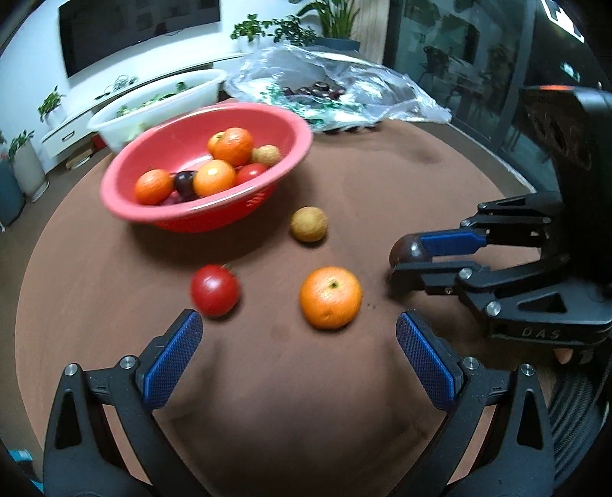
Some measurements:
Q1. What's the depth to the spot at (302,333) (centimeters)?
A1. Roughly 14.1 centimeters from the viewpoint.

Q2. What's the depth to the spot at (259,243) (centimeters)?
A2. Roughly 18.5 centimeters from the viewpoint.

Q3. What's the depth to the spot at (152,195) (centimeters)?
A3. Roughly 17.8 centimeters from the viewpoint.

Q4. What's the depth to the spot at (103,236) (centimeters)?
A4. Roughly 18.6 centimeters from the viewpoint.

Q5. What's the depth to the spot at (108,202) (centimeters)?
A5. Roughly 13.3 centimeters from the viewpoint.

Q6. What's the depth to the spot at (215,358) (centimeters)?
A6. Roughly 12.8 centimeters from the viewpoint.

